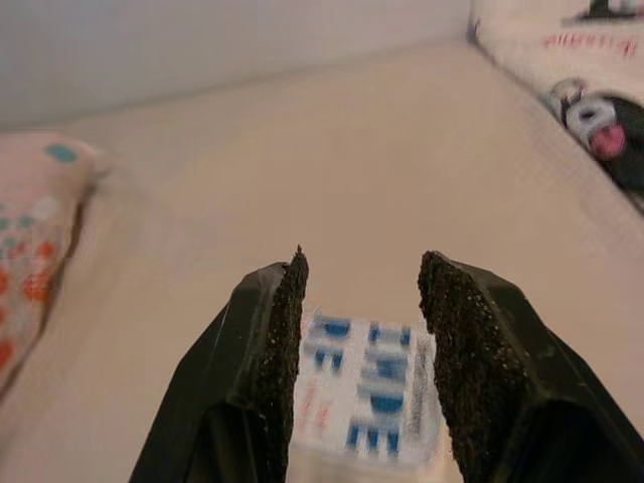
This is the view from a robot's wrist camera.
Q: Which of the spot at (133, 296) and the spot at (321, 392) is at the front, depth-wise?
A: The spot at (321, 392).
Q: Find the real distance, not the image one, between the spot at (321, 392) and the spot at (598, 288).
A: About 28.7 cm.
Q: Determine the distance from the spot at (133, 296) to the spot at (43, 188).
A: About 19.6 cm.
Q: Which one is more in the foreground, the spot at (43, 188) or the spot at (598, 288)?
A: The spot at (598, 288).
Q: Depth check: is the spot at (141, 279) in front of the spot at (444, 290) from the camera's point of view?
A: Nope.
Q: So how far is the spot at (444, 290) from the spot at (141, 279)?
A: About 49.4 cm.
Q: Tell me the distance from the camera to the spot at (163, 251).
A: About 54.5 cm.
